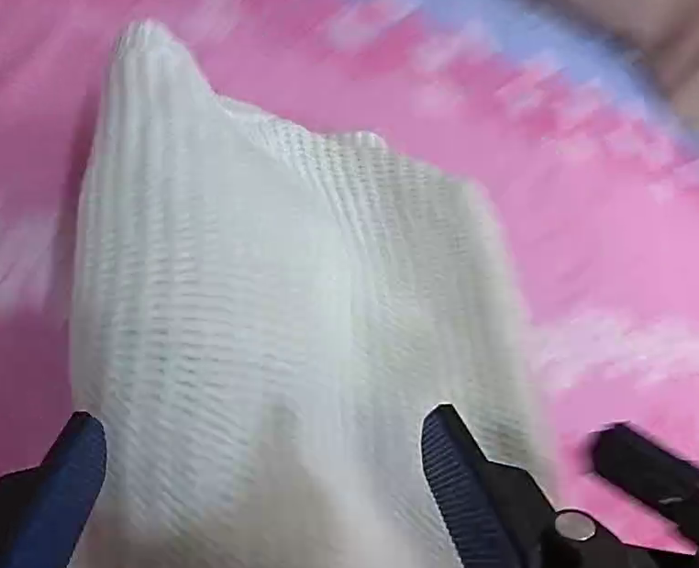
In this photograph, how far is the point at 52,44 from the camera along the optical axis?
29.2cm

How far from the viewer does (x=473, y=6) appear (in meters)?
0.555

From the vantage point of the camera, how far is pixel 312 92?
15.06 inches

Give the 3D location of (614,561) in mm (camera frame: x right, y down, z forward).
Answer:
(40, 40, 69)

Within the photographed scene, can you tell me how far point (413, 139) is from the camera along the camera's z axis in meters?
0.415

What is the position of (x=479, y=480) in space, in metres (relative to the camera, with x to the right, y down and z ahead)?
(0.023, 0.033, 0.091)

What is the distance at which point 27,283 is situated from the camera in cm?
24.1

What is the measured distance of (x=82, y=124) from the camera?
28.5 centimetres

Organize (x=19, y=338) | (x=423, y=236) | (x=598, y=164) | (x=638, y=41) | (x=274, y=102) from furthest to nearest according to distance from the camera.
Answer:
1. (x=638, y=41)
2. (x=598, y=164)
3. (x=274, y=102)
4. (x=423, y=236)
5. (x=19, y=338)

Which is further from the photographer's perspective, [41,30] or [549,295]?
[549,295]

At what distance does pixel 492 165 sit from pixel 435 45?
130 millimetres

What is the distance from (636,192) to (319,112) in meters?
0.408

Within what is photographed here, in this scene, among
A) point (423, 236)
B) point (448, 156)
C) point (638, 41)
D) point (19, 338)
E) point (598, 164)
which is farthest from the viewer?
point (638, 41)

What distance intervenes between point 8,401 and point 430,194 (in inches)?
9.37

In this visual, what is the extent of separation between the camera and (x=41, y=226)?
25.4 centimetres

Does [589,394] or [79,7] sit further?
[589,394]

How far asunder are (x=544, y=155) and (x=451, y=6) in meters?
0.183

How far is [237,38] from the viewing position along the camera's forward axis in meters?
0.367

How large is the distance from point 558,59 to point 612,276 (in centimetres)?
27.9

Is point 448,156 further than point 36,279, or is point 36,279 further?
point 448,156

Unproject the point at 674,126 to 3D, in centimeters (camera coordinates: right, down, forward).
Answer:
(49.9, -22.7, 72.6)

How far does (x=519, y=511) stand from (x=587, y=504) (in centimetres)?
35.3

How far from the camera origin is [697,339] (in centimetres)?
55.0
